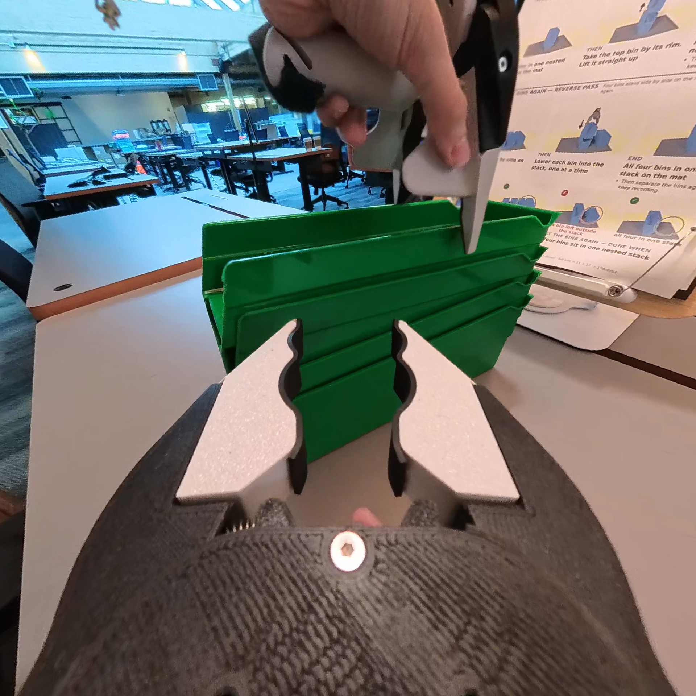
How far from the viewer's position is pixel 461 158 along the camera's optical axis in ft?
0.568

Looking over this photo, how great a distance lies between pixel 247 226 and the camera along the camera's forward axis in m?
0.225

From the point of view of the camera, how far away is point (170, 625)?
4.2 cm

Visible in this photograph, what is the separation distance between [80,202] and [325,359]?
11.110 feet

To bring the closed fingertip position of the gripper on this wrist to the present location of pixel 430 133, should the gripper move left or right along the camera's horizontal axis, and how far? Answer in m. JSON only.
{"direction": "right", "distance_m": 0.048}

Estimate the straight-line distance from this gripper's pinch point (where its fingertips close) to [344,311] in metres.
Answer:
0.040

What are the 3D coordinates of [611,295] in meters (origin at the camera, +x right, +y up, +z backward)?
(0.269, 0.053, -0.299)

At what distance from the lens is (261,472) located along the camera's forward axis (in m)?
0.066

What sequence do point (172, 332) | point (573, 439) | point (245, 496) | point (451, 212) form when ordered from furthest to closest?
point (172, 332), point (451, 212), point (573, 439), point (245, 496)

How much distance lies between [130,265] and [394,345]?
842 millimetres

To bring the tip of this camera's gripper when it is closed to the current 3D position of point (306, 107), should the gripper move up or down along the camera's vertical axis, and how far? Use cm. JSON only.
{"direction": "up", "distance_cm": 12.4}

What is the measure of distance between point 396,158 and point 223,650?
29.8 centimetres

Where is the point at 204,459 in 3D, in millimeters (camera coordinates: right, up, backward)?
(-34, -26, -69)

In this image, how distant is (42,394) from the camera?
397mm

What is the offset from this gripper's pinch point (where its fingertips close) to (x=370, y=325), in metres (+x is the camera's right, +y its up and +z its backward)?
(0.017, 0.002, -0.061)

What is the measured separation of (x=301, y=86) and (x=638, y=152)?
1.134ft

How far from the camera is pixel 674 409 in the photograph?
0.299m

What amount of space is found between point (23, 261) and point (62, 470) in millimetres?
1295

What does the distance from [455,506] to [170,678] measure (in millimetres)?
53

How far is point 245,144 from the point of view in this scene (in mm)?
3818

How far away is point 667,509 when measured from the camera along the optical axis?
0.748 feet

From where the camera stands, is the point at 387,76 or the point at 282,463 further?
the point at 387,76

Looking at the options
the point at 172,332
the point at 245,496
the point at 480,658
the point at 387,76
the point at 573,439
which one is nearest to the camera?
the point at 480,658

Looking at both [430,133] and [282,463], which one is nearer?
[282,463]

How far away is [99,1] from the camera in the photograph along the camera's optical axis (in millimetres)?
4961

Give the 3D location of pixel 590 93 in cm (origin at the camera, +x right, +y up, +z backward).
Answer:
(26.2, 27.5, -31.6)

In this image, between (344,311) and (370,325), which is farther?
(370,325)
